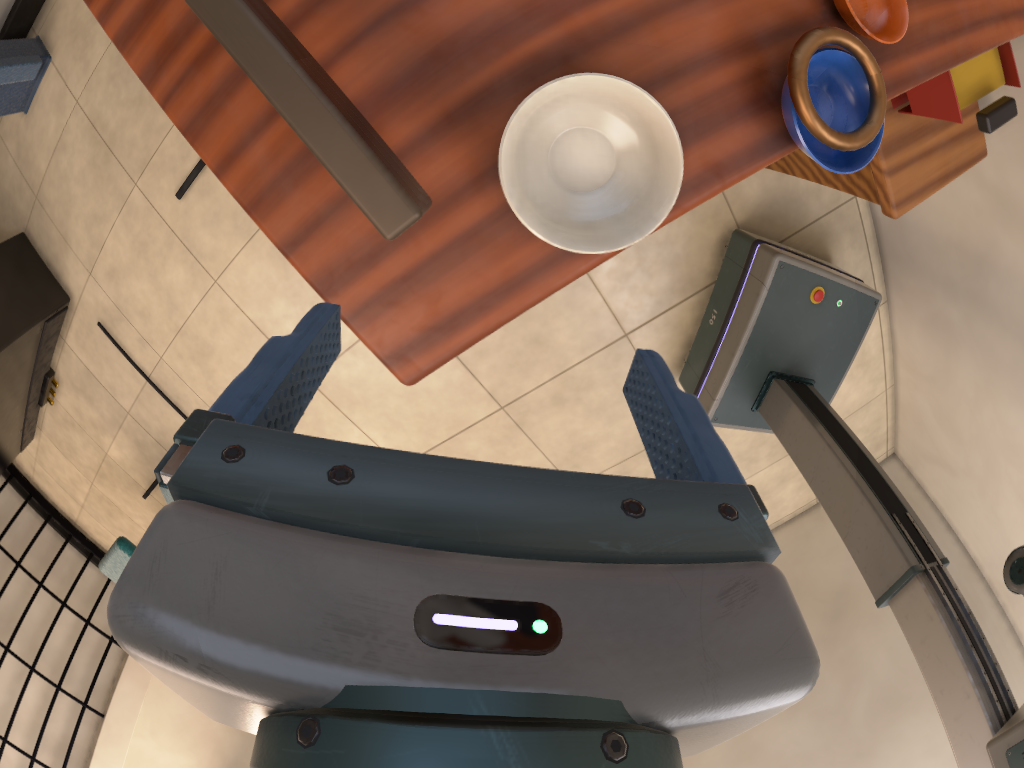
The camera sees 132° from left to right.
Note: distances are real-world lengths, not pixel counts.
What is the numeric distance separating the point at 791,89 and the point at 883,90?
0.319 feet

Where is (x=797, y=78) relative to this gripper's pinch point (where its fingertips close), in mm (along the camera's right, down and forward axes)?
(218, -210, 59)

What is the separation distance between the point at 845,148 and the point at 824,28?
99 mm

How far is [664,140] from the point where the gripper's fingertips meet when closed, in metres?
0.23

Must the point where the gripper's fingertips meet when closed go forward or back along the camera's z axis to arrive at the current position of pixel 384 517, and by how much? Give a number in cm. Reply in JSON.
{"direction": "back", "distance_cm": 10.0}

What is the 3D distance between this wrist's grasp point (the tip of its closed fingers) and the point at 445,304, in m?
0.23

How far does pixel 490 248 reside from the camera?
1.176 feet

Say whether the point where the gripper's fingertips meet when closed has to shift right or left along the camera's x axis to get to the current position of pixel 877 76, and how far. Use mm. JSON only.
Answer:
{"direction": "right", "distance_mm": 302}

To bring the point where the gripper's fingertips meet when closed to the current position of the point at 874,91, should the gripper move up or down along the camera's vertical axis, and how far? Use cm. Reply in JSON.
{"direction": "up", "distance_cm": 22.4}

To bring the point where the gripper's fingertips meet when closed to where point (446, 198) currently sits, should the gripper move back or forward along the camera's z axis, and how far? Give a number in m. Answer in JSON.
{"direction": "forward", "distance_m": 0.171}

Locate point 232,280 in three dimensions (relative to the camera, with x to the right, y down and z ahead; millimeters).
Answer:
(-849, -314, 1138)

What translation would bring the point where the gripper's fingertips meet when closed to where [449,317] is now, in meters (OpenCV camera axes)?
(-0.047, -0.046, 0.229)

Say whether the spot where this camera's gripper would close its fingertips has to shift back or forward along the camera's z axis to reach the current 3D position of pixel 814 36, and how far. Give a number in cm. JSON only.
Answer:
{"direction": "forward", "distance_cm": 3.7}

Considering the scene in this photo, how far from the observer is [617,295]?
120.7cm

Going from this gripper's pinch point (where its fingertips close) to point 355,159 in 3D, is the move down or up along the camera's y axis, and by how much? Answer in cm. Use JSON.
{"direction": "up", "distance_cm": 11.8}

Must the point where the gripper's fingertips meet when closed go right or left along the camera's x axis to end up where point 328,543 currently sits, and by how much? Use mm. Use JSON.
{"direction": "left", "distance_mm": 17}

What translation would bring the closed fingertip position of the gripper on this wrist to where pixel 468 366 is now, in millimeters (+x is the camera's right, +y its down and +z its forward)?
(-121, -39, 1161)

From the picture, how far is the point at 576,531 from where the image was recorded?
68mm

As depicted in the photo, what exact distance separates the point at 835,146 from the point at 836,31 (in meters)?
0.10

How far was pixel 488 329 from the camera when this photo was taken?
1.315ft
